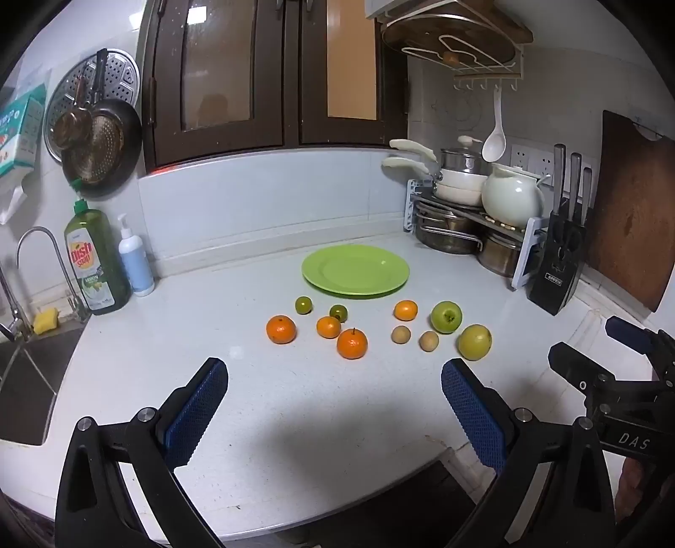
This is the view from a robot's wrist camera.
depth of the large orange at [279, 328]
In centimeters, please. Roughly is fine. Number only.
35
The green apple at [446, 315] and the green plate at [352, 269]: distance? In centimeters, please. Roughly is fine. Number only.
25
gripper aperture needed for the large orange at [279, 328]? In centimeters, please. Roughly is fine. Number only.
4
Estimate the camera's range to the yellow-green fruit at [474, 343]. In centimeters, please. Roughly is fine. Number only.
31
What depth does the camera see the green apple at [446, 315] at? In centimeters, please. Roughly is fine. Number only.
36
